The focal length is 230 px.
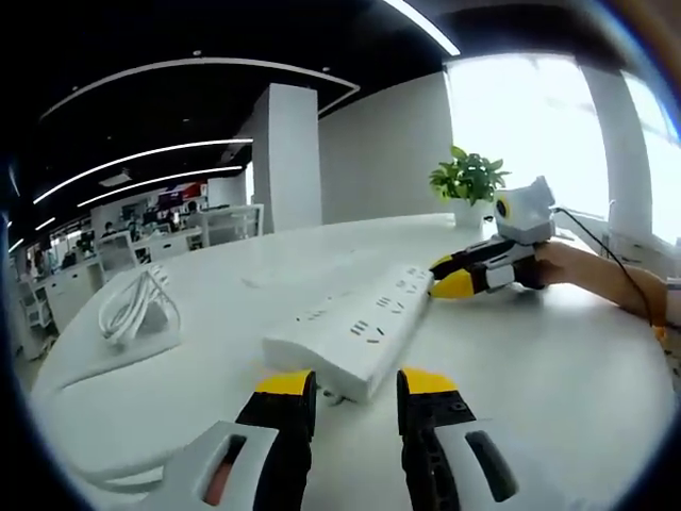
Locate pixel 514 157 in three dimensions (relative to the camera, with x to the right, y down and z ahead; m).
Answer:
(1.602, -1.083, 1.566)

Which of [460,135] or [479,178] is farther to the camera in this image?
[460,135]

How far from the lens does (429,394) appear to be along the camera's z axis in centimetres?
7.8

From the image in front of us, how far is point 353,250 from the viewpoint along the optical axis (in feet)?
1.680

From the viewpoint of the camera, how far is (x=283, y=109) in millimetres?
2263

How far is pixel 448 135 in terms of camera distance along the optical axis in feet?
6.590

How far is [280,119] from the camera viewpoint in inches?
89.90

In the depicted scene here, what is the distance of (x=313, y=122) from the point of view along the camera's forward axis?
2578mm

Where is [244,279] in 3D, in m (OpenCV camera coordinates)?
(-0.183, 0.020, 0.357)

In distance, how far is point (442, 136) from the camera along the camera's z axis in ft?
6.769

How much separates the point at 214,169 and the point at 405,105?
451.5cm

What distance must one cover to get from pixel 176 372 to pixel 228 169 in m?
5.827

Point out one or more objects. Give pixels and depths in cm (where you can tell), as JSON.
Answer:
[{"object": "white power strip", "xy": [353, 327], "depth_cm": 15.2}, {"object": "potted plant", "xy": [467, 181], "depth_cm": 76.8}, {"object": "white desk", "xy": [553, 362]}]

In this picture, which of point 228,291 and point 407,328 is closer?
point 407,328

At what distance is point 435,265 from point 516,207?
131 mm

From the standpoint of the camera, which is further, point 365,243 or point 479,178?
point 479,178

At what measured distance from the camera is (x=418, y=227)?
85.6 cm

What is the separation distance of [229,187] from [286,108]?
10.123 ft
